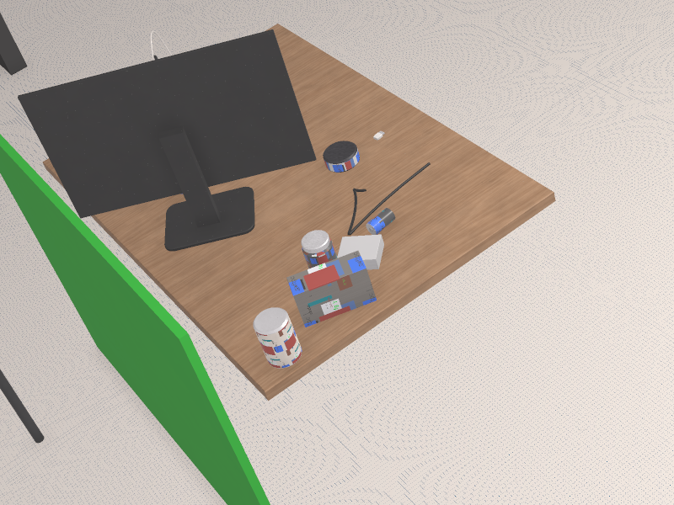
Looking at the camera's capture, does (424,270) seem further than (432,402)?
No

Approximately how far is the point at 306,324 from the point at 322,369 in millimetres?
846

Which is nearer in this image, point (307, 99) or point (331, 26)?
point (307, 99)

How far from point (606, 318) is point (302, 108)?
0.98m

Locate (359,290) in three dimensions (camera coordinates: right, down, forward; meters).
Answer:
(0.046, 0.080, 2.535)

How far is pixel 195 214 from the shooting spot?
2853 millimetres

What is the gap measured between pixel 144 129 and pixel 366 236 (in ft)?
1.81

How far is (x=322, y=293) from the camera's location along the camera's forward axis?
2.51 metres

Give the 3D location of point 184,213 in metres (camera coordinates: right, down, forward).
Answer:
(-0.365, -0.094, 2.935)

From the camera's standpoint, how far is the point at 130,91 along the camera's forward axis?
2.65 metres

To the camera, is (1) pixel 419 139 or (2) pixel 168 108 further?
(1) pixel 419 139

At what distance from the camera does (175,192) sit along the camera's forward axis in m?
2.84

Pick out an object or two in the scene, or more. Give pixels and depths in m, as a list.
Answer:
- can (341, 156): 2.901 m

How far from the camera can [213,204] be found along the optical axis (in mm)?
2849

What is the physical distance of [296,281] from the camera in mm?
2525

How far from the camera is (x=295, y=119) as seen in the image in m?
2.73

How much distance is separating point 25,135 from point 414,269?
2512mm

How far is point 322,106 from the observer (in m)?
3.14
